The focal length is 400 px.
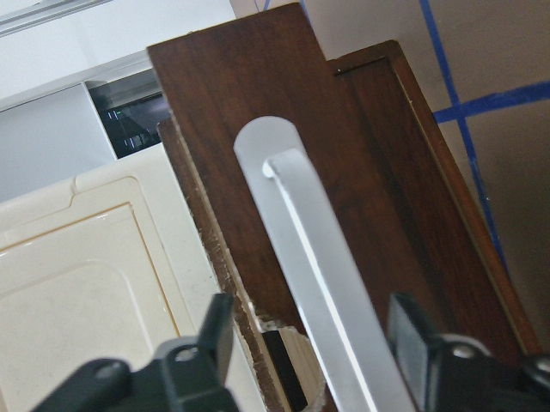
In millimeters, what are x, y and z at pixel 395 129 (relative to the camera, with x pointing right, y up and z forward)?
(89, 59, 315)

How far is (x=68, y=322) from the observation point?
29.0cm

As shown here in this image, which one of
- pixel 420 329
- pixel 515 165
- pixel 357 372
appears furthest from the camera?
pixel 515 165

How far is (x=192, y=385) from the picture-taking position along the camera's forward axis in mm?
93

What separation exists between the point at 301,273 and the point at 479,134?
0.188 metres

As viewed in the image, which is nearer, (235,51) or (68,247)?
(235,51)

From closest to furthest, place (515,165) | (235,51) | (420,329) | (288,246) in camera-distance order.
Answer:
(420,329)
(288,246)
(235,51)
(515,165)

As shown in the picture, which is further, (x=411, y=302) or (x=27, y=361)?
(x=27, y=361)

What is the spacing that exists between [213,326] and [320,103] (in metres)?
0.119

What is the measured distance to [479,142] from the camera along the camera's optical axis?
0.281 metres

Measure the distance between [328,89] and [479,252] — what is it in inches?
7.66

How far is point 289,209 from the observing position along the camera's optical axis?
15.1 cm

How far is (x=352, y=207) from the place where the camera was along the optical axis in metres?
0.192

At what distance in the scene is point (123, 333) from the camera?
29.3 cm

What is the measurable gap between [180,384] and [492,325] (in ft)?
0.921

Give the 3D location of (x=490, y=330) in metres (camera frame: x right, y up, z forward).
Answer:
(0.156, -0.094, 0.301)

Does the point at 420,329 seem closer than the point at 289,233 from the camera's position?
Yes

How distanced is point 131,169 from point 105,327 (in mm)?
118

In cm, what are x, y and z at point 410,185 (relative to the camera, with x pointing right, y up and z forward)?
(9.9, 1.4, 31.0)

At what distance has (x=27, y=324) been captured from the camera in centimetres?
28.5

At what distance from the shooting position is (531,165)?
0.246 m

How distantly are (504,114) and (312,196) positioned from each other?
0.170m

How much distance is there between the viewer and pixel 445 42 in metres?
0.275
